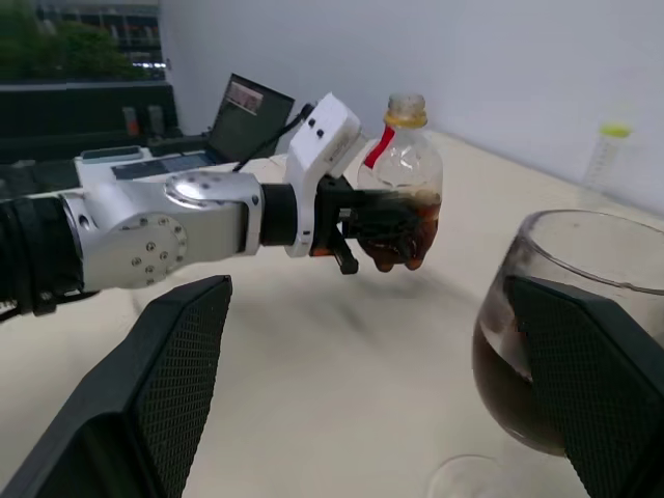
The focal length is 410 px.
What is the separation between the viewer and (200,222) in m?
0.271

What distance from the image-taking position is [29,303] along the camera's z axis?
0.764ft

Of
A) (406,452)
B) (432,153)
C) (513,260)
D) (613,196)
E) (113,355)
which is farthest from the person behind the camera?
(613,196)

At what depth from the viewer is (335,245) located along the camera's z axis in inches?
13.15

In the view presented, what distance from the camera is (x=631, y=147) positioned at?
0.558 metres

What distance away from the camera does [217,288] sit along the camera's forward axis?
3.64 inches

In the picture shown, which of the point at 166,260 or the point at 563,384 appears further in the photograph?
the point at 166,260

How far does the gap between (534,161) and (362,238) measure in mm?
500

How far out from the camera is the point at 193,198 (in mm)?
269

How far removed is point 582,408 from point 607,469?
1.0cm

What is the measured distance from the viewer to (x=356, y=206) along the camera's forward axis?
31.9 cm

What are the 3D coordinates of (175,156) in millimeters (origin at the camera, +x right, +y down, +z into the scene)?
(-371, -232, 992)

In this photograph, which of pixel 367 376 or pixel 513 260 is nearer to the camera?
pixel 513 260

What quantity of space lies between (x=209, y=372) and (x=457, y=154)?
73.3 centimetres

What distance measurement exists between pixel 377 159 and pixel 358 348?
0.494 ft

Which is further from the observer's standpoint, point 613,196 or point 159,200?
point 613,196

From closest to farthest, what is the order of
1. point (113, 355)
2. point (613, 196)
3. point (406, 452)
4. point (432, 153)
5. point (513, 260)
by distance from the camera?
1. point (113, 355)
2. point (513, 260)
3. point (406, 452)
4. point (432, 153)
5. point (613, 196)

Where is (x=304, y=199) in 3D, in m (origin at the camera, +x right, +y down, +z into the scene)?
(-0.016, -0.037, 0.299)

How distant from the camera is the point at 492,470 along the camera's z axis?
24.6 centimetres

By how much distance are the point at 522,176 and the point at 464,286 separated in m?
0.353

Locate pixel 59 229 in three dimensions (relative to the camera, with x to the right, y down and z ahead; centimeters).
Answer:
(-15.5, -1.2, 23.3)

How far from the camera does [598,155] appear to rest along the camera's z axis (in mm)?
560
